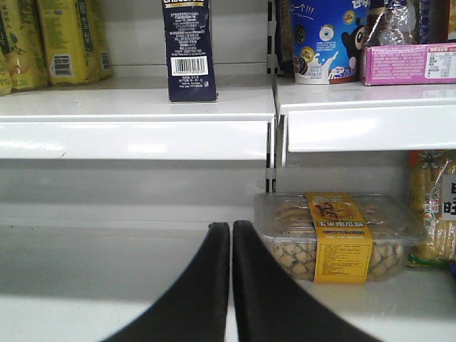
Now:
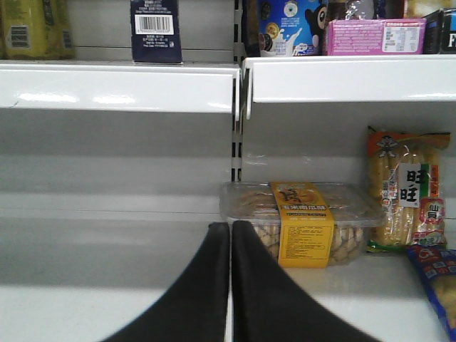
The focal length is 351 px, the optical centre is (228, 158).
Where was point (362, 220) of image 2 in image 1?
[402, 238]
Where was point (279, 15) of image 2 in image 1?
[314, 39]
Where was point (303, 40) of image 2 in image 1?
[339, 63]
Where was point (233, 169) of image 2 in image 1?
[267, 179]
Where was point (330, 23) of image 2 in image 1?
[369, 49]
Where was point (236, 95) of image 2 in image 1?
[271, 141]
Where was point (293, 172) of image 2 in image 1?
[329, 182]
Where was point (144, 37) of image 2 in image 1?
[180, 78]
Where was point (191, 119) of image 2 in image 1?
hidden
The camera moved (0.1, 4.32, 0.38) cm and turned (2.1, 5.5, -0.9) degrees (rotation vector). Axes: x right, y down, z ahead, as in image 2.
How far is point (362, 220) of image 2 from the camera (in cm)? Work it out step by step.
Match in image 1: (402, 238)
Lens distortion: small
With the camera's turn undone = (402, 238) rotated by (-2.1, -5.5, 0.9) degrees = (362, 250)
Parallax in y = 250 - 220 = 30 px
Pixels from centre = 250 - 158 = 92 px
Depth = (focal length * move down - pixels from centre * move ahead) / parallax = (351 * 4.32 - 92 * 0.38) / 30 = (1516.32 - 34.96) / 30 = 1481.36 / 30 = 49.4 cm
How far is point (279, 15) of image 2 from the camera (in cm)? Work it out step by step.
Match in image 1: (314, 39)
Lens distortion: small
With the camera's turn undone = (314, 39) rotated by (-2.1, -5.5, 0.9) degrees = (280, 56)
Parallax in y = 56 - 15 = 41 px
Pixels from centre = 56 - 158 = -102 px
Depth = (focal length * move down - pixels from centre * move ahead) / parallax = (351 * 4.32 - (-102) * 0.38) / 41 = (1516.32 - (-38.76)) / 41 = 1555.08 / 41 = 37.9 cm
